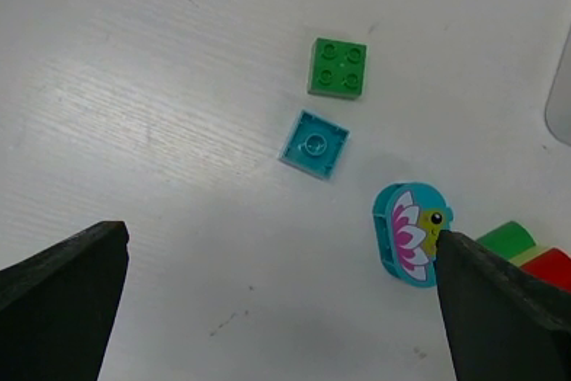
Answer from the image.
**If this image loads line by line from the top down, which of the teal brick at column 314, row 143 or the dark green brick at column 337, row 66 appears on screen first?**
The dark green brick

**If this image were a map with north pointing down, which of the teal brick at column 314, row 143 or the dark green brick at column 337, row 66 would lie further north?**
The teal brick

